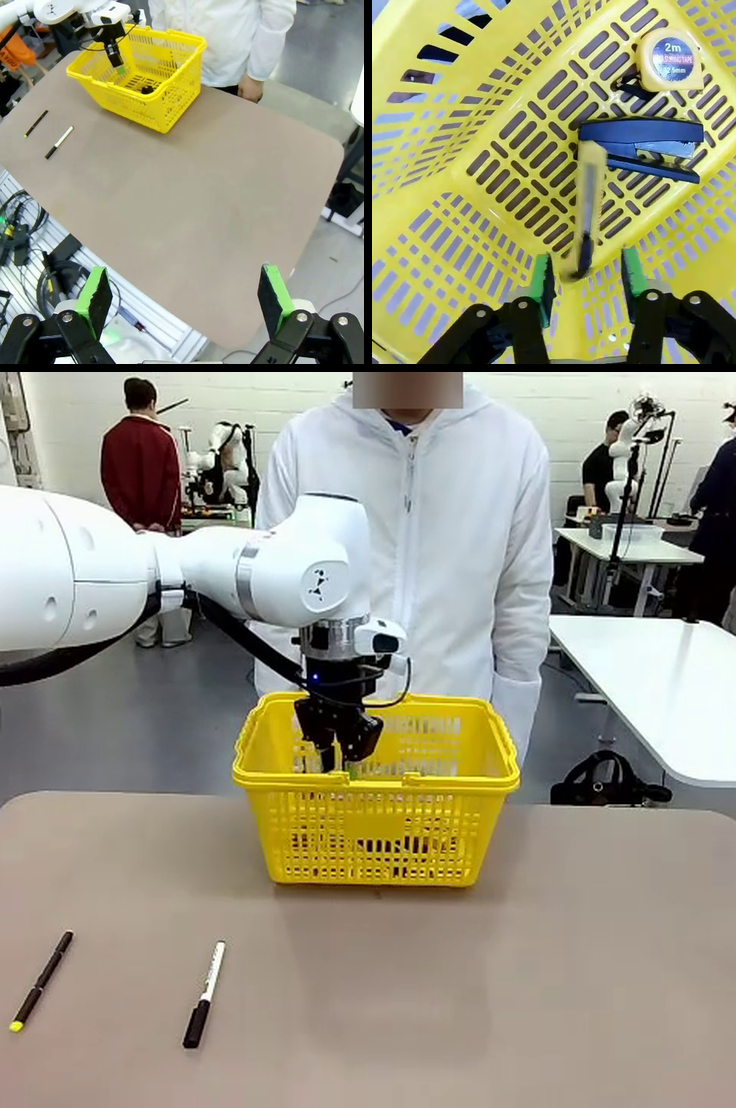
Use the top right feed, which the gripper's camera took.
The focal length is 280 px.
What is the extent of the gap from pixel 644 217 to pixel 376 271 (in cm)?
25.1

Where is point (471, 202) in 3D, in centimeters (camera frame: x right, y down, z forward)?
(-8.5, 2.1, 27.5)

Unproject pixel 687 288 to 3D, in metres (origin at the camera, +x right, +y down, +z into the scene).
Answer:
(0.105, 0.084, 0.187)

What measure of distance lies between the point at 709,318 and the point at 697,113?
0.21m

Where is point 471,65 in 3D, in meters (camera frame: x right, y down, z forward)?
(-0.045, -0.063, 0.136)

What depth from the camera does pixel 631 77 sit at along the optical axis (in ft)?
0.72

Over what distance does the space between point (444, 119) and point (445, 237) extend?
0.347 feet

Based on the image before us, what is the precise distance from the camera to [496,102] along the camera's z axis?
0.22 metres

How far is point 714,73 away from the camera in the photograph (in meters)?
0.22

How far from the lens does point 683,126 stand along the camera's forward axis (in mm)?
217

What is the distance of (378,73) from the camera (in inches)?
3.17

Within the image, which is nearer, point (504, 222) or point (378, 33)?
point (378, 33)

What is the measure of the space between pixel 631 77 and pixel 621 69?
16mm

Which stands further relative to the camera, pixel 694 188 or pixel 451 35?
pixel 694 188

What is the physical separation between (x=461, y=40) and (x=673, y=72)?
0.584ft

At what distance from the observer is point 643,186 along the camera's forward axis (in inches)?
10.61

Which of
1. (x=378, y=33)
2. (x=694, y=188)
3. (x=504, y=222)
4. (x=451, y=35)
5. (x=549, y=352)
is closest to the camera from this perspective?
(x=378, y=33)

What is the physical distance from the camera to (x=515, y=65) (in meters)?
0.18

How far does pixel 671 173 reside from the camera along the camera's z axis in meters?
0.23

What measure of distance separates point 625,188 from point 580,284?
118 mm

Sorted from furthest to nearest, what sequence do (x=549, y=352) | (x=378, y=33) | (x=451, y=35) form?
1. (x=549, y=352)
2. (x=451, y=35)
3. (x=378, y=33)

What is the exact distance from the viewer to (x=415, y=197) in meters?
0.21

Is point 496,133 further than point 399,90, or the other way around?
point 496,133
